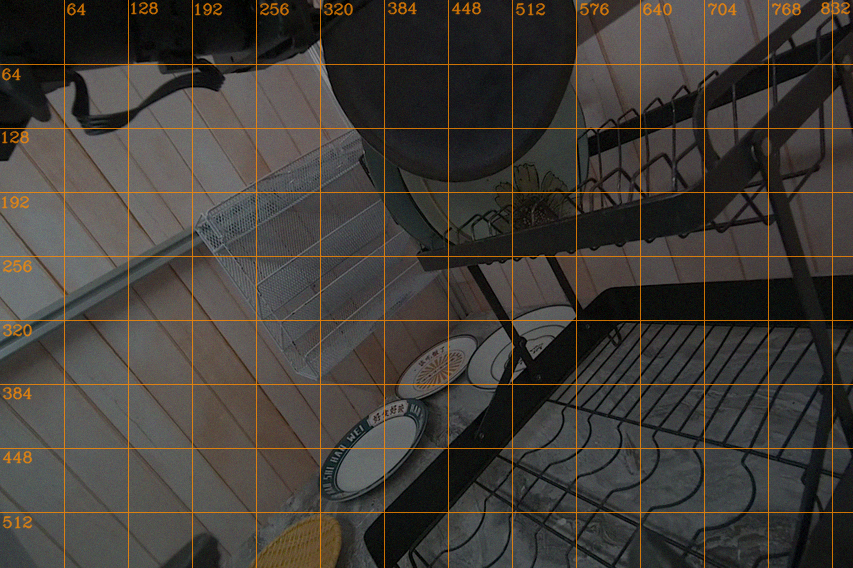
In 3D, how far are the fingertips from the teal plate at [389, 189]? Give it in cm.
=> Straight-line range from the fingertips to the teal plate at [389, 189]: 30.7 centimeters.
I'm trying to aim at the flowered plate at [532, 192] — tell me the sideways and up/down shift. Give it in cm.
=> The sideways and vertical offset from the gripper's axis to the flowered plate at [532, 192] is 11.0 centimeters to the right and 0.8 centimeters up.
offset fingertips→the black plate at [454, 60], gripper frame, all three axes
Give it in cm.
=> Along the gripper's own axes, the black plate at [454, 60] is offset from the fingertips by 2.8 centimeters to the right, 10.6 centimeters up and 27.4 centimeters forward.
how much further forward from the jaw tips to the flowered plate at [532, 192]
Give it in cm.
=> In the pointing direction, the distance still to close between the jaws and the flowered plate at [532, 192] is 34.1 centimeters.
